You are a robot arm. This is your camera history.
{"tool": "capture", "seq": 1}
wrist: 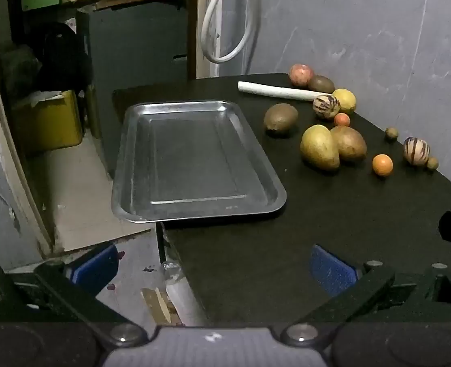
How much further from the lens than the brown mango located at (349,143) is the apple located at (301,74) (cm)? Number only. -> 25.1
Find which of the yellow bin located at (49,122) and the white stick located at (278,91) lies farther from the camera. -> yellow bin
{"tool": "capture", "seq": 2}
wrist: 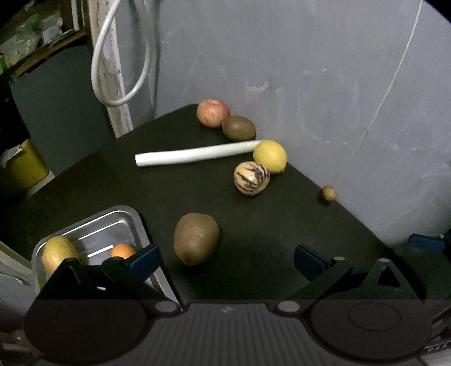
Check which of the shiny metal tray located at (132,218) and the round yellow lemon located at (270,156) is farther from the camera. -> round yellow lemon
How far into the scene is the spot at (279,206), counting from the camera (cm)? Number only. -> 32.5
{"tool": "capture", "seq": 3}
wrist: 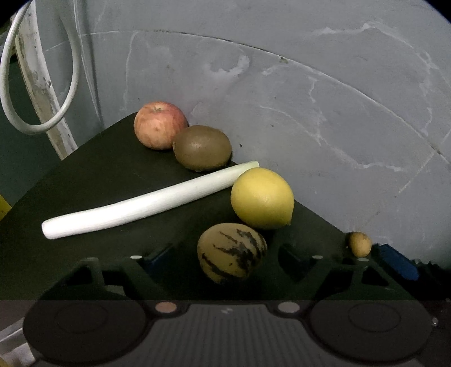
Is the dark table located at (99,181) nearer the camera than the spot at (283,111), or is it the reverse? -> spot at (283,111)
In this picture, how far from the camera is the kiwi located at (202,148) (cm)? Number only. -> 20.6
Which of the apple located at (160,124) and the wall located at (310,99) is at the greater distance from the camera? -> apple
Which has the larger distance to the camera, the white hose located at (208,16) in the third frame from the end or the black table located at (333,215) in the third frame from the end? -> white hose
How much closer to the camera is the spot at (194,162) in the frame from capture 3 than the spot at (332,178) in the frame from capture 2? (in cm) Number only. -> 12.4
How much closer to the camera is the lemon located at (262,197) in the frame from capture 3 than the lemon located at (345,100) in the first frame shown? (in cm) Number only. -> 39.3
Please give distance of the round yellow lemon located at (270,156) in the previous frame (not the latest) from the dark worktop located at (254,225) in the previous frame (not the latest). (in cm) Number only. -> 11.2
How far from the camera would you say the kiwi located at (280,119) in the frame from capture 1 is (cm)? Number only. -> 47.3
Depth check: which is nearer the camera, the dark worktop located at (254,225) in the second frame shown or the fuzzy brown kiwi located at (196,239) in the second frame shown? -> fuzzy brown kiwi
